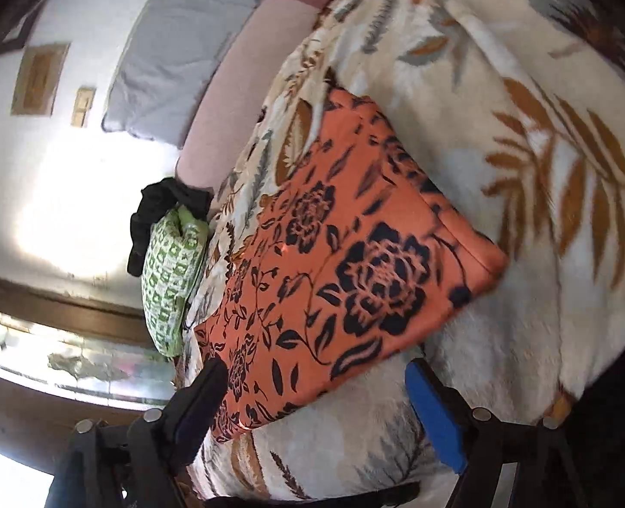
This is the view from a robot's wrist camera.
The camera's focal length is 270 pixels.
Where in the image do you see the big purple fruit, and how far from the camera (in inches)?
Not in the image.
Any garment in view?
Yes.
